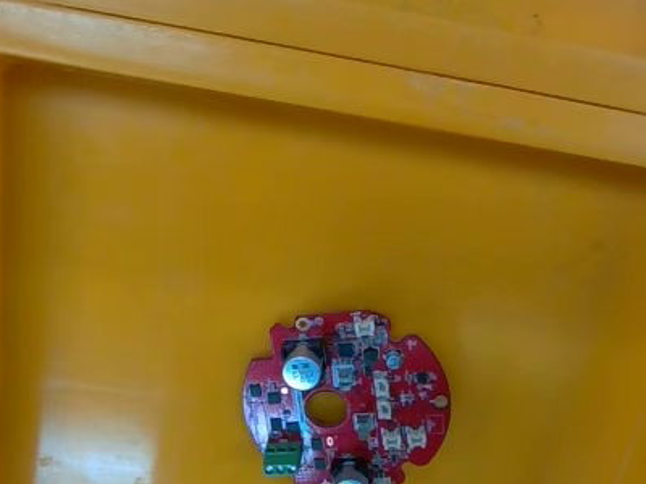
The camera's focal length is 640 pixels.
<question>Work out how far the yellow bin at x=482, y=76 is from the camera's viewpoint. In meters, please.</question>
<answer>About 0.186 meters from the camera.</answer>
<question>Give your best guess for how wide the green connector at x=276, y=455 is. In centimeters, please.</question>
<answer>Something like 1.7 centimeters.</answer>
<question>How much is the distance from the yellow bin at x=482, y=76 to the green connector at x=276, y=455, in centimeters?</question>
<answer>Roughly 18.1 centimeters in a straight line.</answer>
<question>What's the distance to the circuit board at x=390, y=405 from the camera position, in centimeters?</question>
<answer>It's about 27.6 centimeters away.</answer>
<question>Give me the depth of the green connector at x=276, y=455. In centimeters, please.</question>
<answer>It's roughly 28.4 centimeters from the lens.</answer>
